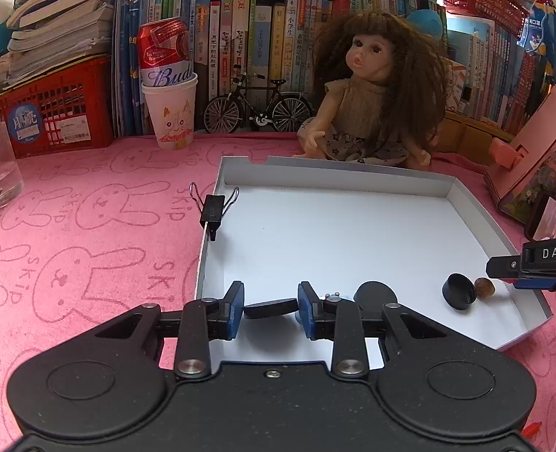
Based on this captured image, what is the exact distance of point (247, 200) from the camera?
26.8 centimetres

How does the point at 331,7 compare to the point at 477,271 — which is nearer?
the point at 477,271

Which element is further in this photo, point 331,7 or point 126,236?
point 331,7

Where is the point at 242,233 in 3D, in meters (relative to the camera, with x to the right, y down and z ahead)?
(-0.030, 0.006, 0.231)

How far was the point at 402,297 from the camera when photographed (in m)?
0.197

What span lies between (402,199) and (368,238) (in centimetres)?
9.9

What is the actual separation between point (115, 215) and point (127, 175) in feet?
0.262

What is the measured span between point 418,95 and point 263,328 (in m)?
0.312

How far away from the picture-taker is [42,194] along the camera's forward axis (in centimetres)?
25.0

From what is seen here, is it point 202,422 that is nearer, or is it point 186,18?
point 202,422

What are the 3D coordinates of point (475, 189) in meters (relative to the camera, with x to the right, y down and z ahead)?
(0.338, -0.060, 0.370)

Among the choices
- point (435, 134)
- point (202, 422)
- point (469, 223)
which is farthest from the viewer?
point (435, 134)

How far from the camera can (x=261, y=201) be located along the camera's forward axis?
0.885 feet

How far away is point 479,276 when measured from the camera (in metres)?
0.219

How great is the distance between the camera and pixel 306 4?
1.016 ft

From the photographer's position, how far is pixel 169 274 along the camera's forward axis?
0.634ft

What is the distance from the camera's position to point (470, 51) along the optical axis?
13.01 inches

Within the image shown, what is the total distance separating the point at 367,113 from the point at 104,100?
390mm

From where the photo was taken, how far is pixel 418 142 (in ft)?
1.054

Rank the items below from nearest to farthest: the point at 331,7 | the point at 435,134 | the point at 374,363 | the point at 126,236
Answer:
1. the point at 374,363
2. the point at 126,236
3. the point at 331,7
4. the point at 435,134

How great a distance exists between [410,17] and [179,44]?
14.62 inches

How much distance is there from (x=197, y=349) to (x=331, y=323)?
5.3 centimetres

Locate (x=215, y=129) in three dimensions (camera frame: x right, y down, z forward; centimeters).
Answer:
(-9.7, -15.1, 39.7)
